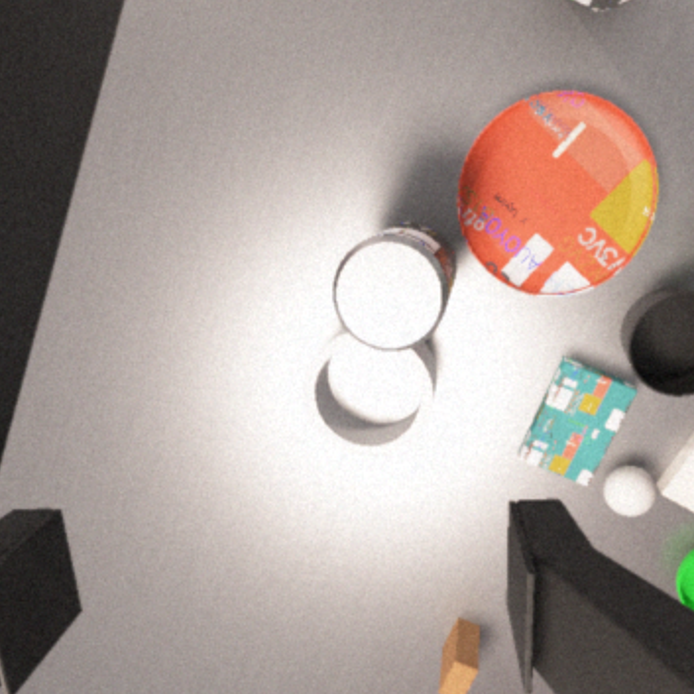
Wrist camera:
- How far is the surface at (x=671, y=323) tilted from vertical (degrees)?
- 90°
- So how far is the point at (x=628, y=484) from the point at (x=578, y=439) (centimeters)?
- 4.7 cm
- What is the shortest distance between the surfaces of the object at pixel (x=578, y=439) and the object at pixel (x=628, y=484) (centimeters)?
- 1.1 cm
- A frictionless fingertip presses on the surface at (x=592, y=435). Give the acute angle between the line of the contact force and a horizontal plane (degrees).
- 90°
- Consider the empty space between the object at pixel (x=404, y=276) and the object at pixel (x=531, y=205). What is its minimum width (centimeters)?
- 1.1 cm
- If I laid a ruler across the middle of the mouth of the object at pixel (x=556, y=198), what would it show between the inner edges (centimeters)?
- 13.0 cm
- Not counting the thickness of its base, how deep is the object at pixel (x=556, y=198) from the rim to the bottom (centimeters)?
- 0.9 cm
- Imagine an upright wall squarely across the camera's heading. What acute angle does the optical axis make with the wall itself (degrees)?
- 18°
